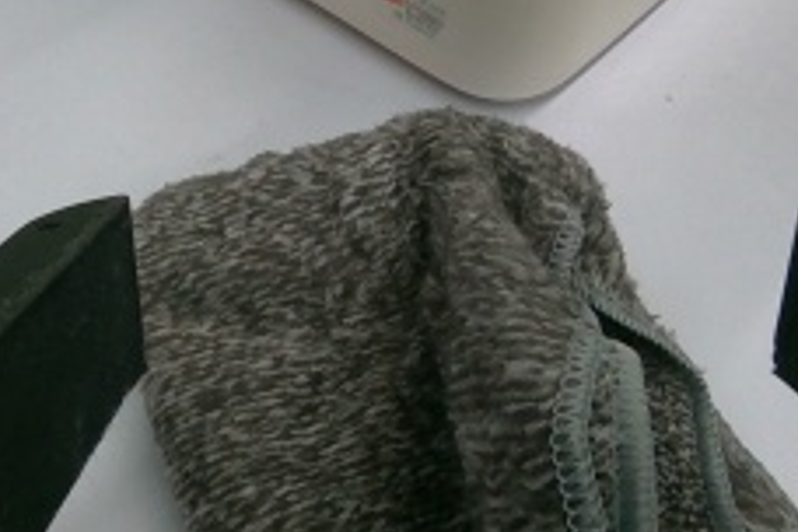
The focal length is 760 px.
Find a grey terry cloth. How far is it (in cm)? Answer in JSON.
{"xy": [523, 400], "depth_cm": 11.4}
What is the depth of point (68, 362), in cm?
7.8
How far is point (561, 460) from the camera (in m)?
0.11
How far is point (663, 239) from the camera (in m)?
0.24
